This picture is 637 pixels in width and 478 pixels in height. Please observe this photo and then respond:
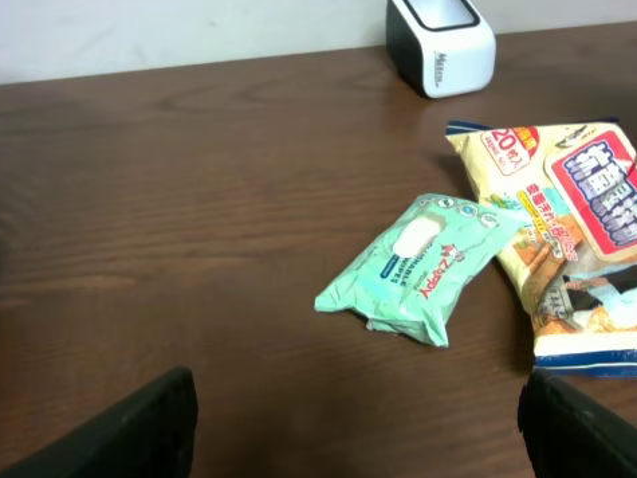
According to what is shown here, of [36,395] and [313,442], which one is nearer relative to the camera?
[313,442]

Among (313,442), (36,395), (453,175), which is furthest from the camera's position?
(453,175)

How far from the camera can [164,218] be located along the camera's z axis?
336 mm

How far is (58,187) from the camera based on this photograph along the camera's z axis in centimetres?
37.1

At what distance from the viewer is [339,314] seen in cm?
26.3

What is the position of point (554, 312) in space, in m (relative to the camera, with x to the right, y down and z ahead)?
(0.118, 0.037, 0.209)

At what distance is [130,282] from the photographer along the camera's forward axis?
0.291m

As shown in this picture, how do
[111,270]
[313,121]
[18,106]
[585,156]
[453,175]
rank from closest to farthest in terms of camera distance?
[585,156], [111,270], [453,175], [313,121], [18,106]

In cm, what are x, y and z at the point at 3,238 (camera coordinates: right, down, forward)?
(-22.4, -0.1, 32.9)

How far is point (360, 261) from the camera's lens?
26.3 cm

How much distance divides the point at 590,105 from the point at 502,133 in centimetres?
22.2

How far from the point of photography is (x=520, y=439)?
20.2 cm

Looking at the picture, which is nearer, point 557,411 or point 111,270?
point 557,411

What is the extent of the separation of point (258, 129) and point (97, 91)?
0.204 metres

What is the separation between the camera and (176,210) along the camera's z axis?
0.342m

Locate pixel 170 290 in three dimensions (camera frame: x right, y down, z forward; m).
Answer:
(-0.093, 0.033, 0.285)

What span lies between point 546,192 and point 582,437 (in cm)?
24.6

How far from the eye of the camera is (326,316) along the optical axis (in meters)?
0.263

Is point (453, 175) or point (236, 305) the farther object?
point (453, 175)

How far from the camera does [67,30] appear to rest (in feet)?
1.630

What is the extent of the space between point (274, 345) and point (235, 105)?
0.296 m

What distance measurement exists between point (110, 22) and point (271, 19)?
0.177m

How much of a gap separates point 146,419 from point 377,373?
170 millimetres
